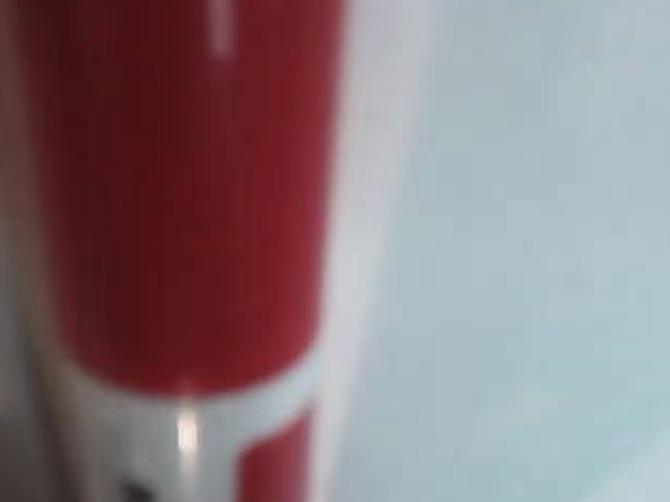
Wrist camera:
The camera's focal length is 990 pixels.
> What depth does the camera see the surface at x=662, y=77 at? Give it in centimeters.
roughly 5.9 centimeters
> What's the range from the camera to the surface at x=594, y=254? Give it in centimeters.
roughly 6.7 centimeters
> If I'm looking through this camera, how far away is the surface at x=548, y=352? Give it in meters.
roughly 0.072 meters
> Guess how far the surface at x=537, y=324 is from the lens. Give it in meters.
roughly 0.070 meters
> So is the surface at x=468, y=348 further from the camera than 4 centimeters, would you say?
yes
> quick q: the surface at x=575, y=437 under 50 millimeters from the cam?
no
